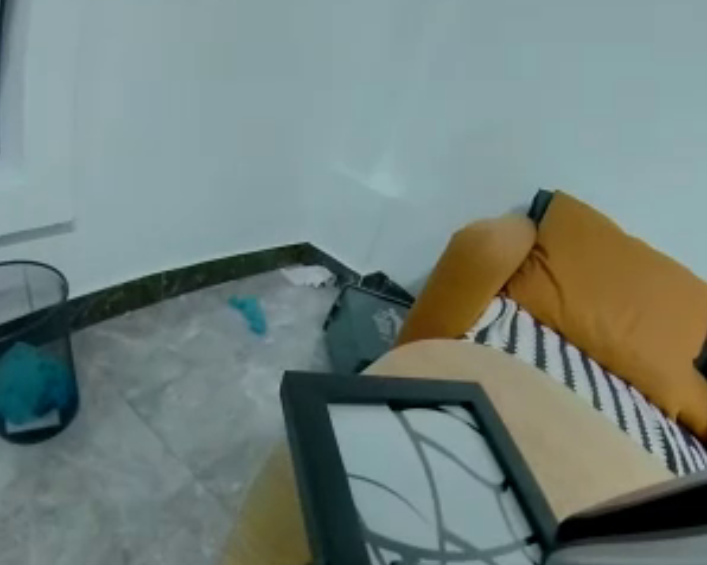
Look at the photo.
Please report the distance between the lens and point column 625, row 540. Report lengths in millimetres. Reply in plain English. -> The scene depth at point column 625, row 540 is 85 mm.
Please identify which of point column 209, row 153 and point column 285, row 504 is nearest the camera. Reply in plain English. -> The nearer to the camera, of point column 209, row 153 and point column 285, row 504, is point column 285, row 504.
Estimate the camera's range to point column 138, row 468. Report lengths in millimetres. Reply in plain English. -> Point column 138, row 468 appears at a camera distance of 525 mm.
